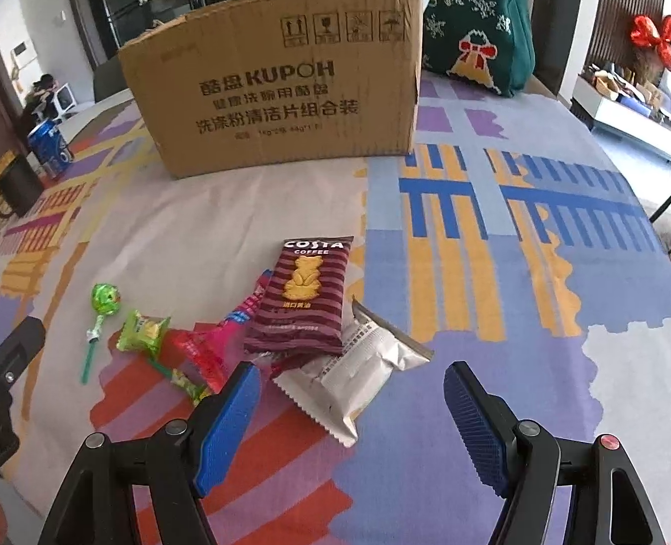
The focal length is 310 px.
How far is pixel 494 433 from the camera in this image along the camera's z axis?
64mm

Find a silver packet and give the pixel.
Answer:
(353, 367)

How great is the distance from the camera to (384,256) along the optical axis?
194mm

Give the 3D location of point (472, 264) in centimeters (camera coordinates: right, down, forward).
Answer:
(8.8, -0.5, 18.4)

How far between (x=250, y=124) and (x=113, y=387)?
21.9 cm

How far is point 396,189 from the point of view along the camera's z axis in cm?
22.8

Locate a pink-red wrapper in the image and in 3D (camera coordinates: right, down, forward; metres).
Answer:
(207,347), at (-0.064, 0.036, 0.140)

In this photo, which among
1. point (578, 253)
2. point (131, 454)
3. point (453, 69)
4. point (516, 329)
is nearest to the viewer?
point (131, 454)

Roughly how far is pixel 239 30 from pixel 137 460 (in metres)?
0.230

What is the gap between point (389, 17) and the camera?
0.145m

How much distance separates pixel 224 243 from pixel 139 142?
0.293 meters

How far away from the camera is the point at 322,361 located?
138mm

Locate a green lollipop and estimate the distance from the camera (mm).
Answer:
(106, 301), 177 mm

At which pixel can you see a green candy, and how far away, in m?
(143, 332), 0.163 m

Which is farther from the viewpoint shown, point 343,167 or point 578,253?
point 343,167

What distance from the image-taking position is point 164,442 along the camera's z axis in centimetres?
6.3

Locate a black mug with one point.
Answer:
(18, 186)

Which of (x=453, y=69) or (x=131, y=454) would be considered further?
(x=453, y=69)

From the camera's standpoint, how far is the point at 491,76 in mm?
293

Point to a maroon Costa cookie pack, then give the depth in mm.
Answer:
(306, 298), 153 mm

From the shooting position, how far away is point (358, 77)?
18.7 centimetres

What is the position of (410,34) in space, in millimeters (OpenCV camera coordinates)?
(47, -159, 155)

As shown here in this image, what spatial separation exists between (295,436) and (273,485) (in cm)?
2.9
